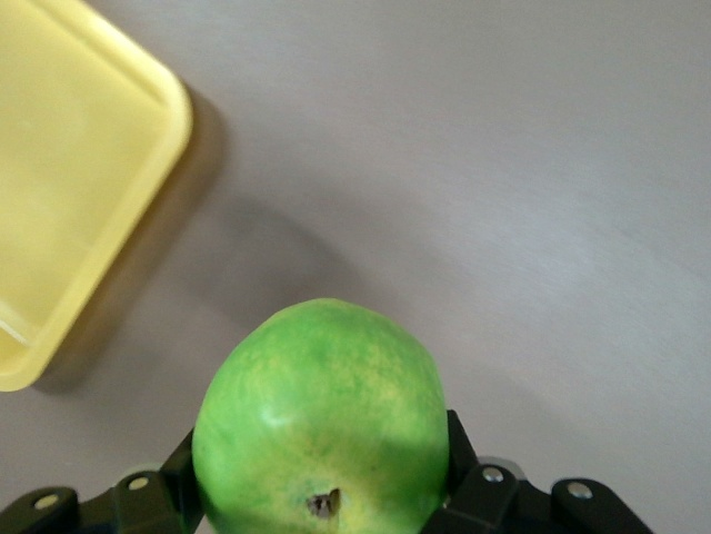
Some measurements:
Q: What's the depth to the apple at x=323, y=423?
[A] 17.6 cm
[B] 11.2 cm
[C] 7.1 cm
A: B
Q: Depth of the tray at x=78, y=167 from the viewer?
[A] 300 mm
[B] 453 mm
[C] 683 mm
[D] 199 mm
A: A
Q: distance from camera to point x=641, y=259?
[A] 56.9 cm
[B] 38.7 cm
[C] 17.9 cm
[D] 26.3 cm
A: D
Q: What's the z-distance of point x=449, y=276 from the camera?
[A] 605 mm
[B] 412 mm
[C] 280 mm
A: C
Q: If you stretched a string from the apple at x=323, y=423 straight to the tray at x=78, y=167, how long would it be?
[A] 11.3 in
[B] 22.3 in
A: A
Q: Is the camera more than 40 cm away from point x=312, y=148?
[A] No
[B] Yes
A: A
